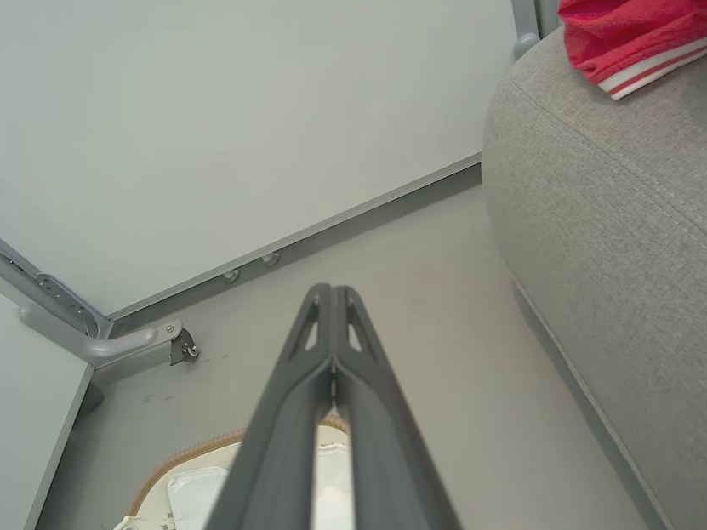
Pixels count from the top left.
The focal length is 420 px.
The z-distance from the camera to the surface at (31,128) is 600 millimetres.
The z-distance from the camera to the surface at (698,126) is 233 millimetres.
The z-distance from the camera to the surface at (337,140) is 692 millimetres.
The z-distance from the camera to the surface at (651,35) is 247 millimetres.
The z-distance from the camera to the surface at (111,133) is 626 millimetres.
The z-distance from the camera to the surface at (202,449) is 458 millimetres.
